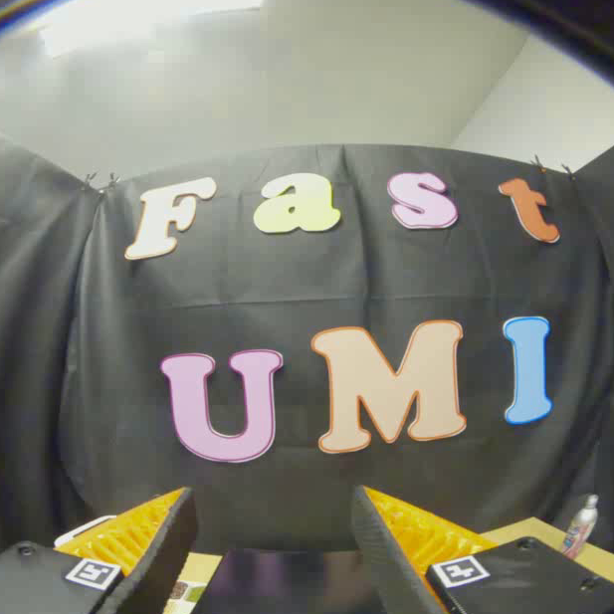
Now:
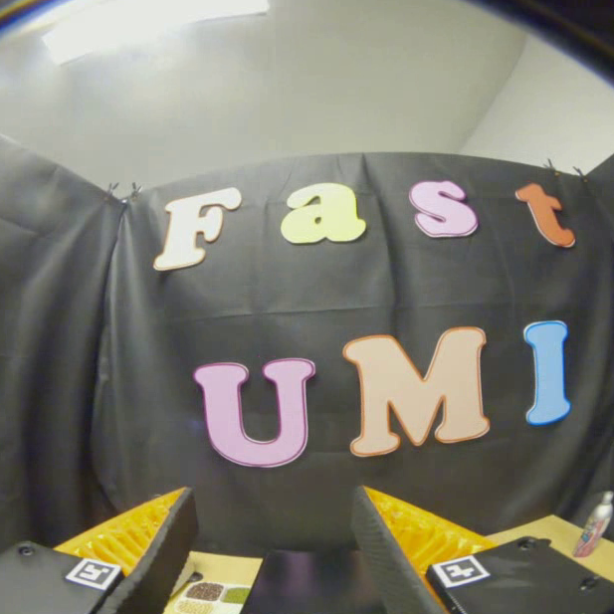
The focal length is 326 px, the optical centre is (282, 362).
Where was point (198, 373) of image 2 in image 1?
[165, 364]
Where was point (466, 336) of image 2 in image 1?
[441, 330]
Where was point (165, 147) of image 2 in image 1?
[147, 138]
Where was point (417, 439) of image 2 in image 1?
[389, 436]
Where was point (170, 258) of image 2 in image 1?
[142, 247]
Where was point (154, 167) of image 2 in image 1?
[135, 158]
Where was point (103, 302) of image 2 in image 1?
[74, 290]
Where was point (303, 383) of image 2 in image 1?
[270, 376]
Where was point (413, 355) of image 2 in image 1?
[385, 349]
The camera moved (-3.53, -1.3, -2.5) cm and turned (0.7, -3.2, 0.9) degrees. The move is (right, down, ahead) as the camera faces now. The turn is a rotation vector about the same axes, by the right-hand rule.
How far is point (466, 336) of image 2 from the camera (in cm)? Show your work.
Match in image 1: (441, 330)
Lens distortion: too large to triangulate
Depth ≈ 71.5 cm
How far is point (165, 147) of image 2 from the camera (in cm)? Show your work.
Match in image 1: (147, 138)
Lens distortion: too large to triangulate
Depth ≈ 110.4 cm
